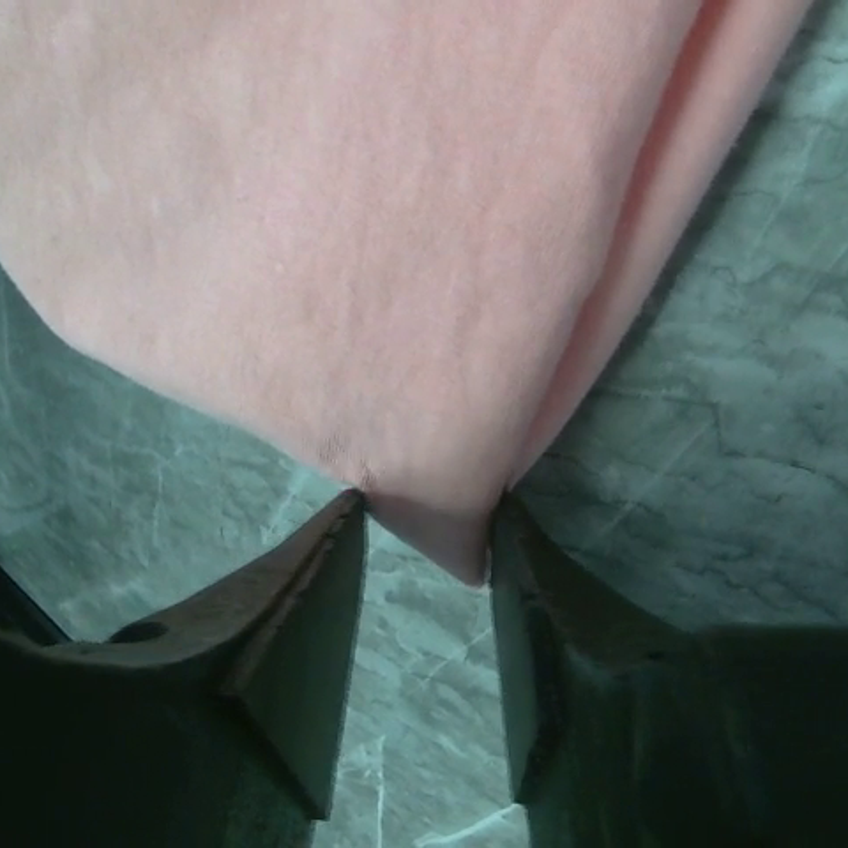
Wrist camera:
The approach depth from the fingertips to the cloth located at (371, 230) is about 27 mm.
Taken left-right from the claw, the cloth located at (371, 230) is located 9 mm left.
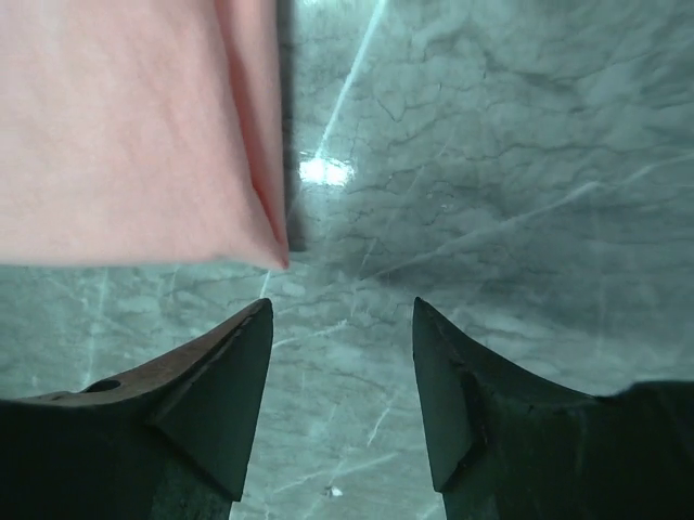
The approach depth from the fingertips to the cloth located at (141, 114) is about 40 mm.
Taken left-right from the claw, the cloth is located 64 mm left.
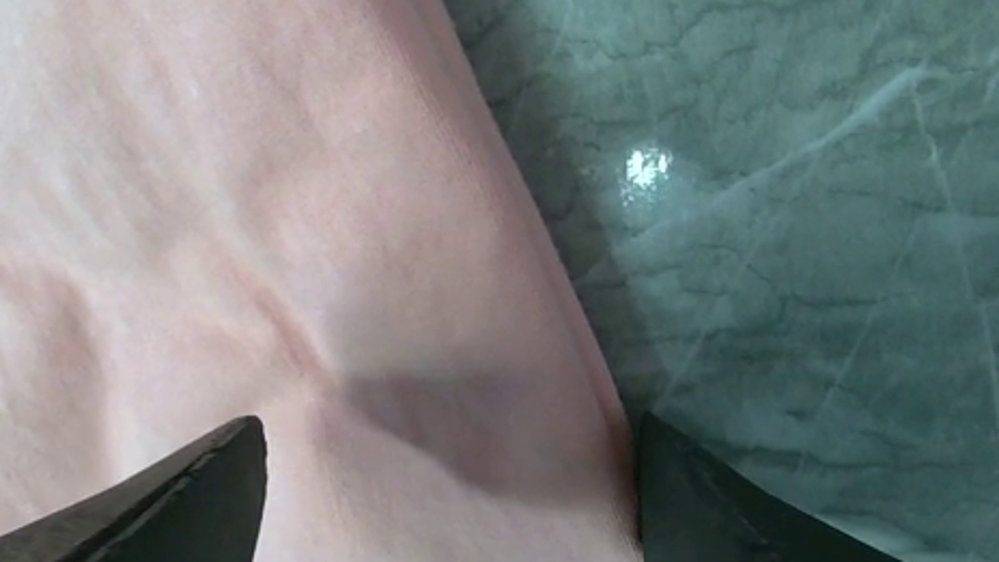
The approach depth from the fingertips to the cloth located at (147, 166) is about 37 mm.
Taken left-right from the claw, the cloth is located 54 mm left.
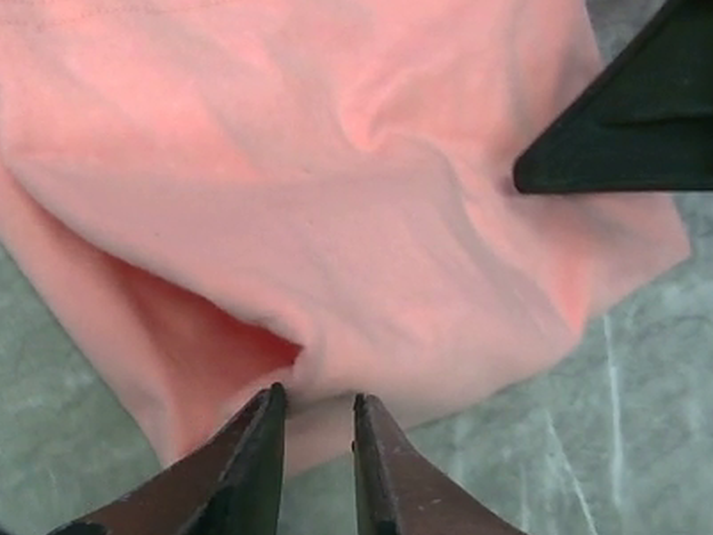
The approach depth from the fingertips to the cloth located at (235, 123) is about 98 mm.
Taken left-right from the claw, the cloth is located 29 mm left.
